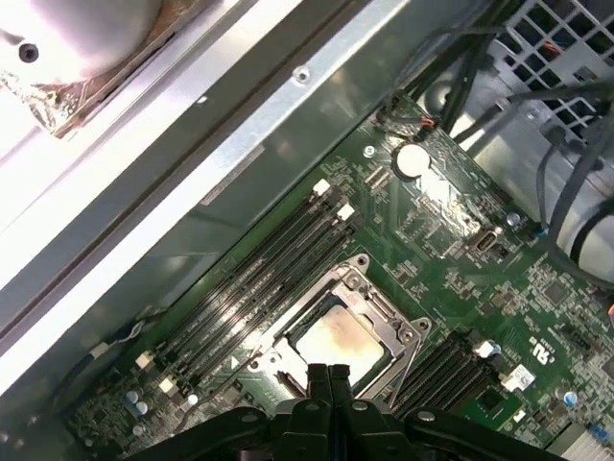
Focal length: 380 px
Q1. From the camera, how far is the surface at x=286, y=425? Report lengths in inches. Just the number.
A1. 4.1

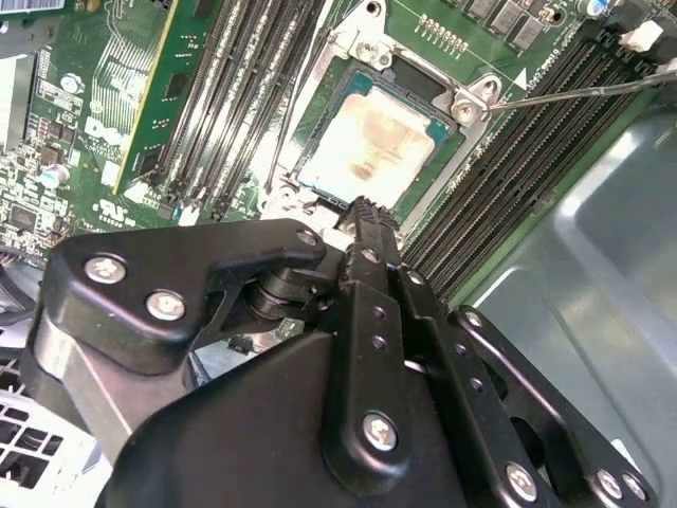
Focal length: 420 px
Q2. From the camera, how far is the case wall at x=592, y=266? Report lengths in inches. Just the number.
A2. 6.7

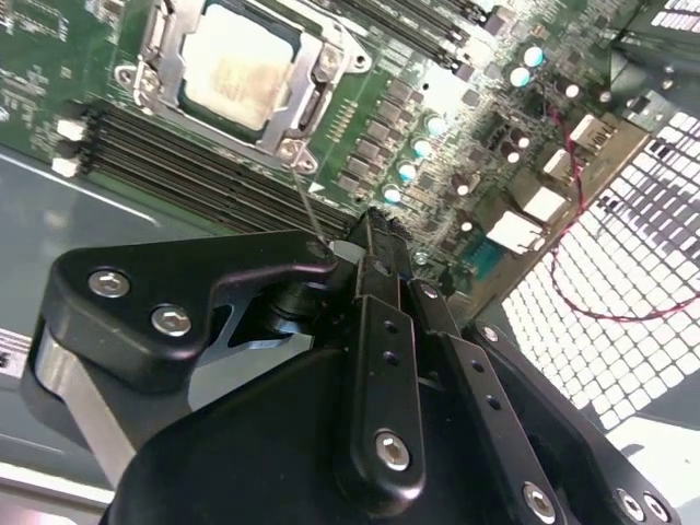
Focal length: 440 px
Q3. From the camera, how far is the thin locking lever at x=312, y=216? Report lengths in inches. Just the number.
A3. 9.3

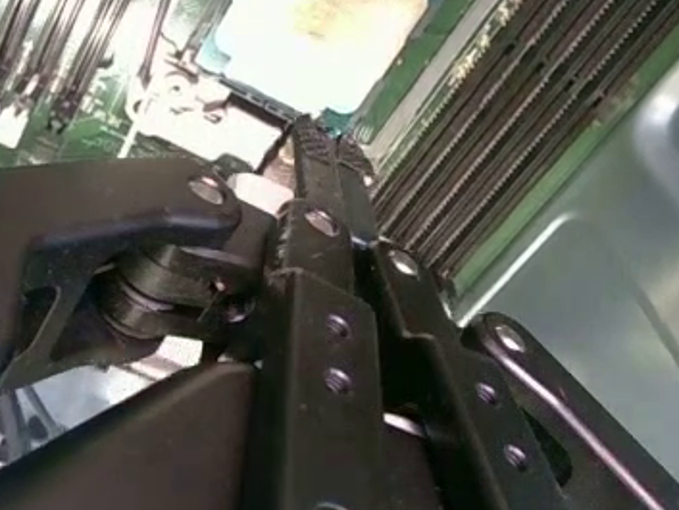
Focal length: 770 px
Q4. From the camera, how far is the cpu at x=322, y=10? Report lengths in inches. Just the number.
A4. 7.3

